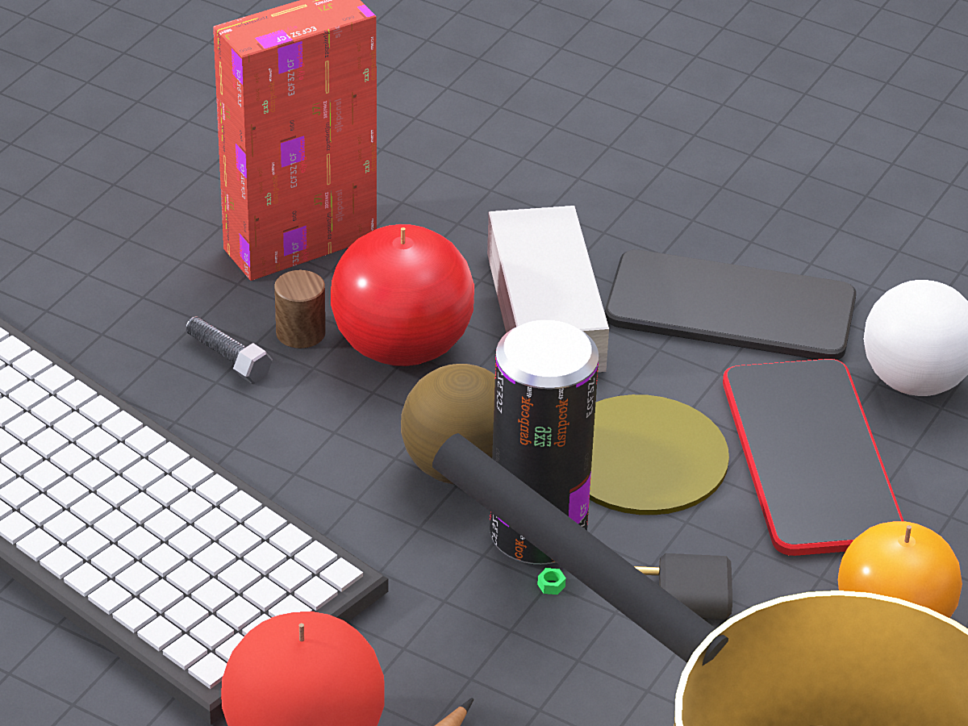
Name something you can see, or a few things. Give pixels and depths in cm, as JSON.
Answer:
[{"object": "cylinder", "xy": [300, 309], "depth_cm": 160.8}, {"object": "can", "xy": [544, 422], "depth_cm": 142.3}]

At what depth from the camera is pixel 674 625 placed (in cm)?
133.0

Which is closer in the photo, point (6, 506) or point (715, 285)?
point (6, 506)

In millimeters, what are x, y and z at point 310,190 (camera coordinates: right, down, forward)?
(-103, -103, 1656)

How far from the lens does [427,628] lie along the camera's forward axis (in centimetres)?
145.7

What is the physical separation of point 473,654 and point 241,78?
0.367 metres

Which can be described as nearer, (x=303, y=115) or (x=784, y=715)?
(x=784, y=715)

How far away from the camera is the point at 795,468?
1.547 m

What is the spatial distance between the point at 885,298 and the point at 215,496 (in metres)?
0.400

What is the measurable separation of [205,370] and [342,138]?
162mm

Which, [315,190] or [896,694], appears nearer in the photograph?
[896,694]

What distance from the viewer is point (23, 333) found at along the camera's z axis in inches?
63.49

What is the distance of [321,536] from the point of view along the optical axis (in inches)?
58.58

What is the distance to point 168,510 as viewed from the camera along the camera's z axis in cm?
150.0

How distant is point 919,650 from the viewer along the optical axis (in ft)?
4.455

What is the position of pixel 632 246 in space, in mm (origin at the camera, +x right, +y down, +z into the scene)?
(91, -72, 1709)

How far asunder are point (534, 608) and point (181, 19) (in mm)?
601

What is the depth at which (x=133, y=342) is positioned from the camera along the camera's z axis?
1628 mm
